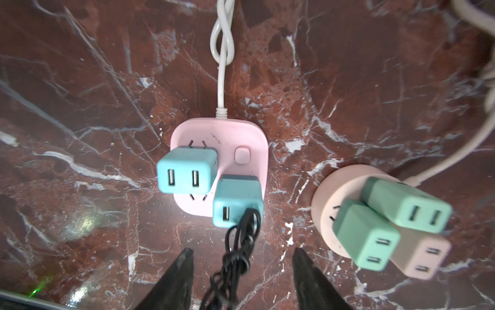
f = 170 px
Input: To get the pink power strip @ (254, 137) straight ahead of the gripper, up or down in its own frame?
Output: up
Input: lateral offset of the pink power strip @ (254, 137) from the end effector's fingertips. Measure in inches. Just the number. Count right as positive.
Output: +0.6
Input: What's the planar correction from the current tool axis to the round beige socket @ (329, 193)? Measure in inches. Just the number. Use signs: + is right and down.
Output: +3.9, +1.2
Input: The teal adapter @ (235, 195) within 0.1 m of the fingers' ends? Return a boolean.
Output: True
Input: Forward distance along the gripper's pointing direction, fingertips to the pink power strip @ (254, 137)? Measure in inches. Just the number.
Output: 3.8
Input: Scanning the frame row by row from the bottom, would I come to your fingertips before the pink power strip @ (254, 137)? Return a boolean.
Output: True
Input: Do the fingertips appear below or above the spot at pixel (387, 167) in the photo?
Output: Below
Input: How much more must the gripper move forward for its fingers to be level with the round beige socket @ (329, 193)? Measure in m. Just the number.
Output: 0.090
